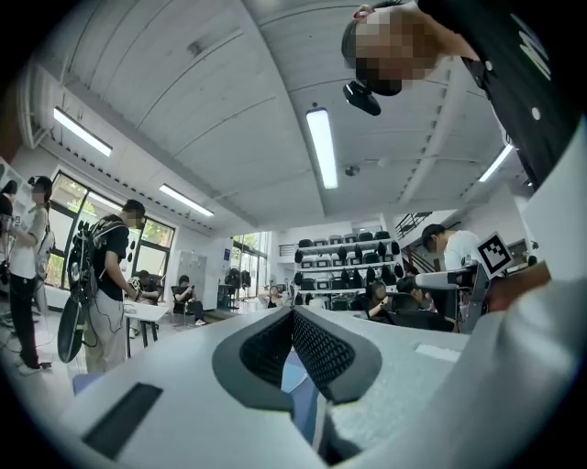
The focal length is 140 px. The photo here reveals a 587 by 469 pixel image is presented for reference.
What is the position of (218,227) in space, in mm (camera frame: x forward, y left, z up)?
(4472, 2658, 272)

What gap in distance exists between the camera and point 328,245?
2779 mm

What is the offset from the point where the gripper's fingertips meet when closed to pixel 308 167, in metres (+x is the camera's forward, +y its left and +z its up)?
(1.779, -0.192, 1.051)

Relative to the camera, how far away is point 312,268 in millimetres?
2753

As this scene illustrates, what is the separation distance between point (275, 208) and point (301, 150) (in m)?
1.84

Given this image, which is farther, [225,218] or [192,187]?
[225,218]

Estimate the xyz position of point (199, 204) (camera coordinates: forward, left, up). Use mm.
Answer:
(2418, 1909, 616)

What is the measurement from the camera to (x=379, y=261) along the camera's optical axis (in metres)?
2.50

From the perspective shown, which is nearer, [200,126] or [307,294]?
[200,126]

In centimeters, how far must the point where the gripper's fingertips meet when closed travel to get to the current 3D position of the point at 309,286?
275.8

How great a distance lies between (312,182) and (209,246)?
4.25m

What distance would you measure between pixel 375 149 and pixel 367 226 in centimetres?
662.7

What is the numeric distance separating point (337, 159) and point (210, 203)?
294.6 centimetres

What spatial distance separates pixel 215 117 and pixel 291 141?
1021 millimetres

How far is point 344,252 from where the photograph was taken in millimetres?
2510

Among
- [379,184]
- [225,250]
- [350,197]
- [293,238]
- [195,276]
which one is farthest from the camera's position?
[293,238]

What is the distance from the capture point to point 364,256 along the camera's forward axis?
2.58 m

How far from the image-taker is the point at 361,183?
245.9 centimetres

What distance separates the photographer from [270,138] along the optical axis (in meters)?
1.61

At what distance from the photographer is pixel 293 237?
7517 millimetres

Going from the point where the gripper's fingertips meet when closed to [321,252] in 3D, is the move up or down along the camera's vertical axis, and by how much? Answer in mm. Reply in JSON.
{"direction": "down", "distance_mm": 332}

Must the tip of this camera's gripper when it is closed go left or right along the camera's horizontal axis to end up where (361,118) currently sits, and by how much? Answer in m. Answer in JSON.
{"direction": "right", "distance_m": 0.806}

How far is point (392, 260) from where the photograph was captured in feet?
8.07

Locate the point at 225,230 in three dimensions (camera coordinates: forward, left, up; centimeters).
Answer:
(438.2, 235.6, 16.9)

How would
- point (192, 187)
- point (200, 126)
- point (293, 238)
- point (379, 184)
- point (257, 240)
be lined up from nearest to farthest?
point (200, 126), point (192, 187), point (379, 184), point (257, 240), point (293, 238)

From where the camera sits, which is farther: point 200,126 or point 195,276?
point 195,276

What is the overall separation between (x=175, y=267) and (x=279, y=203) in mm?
3166
